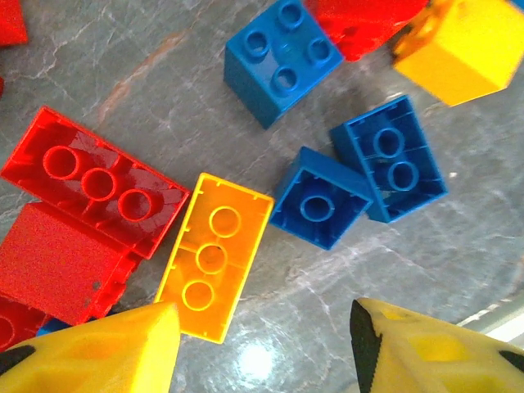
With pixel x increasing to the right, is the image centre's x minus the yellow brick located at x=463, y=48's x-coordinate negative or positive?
Negative.
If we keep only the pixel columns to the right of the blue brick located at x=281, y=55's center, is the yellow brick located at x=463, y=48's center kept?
Yes.
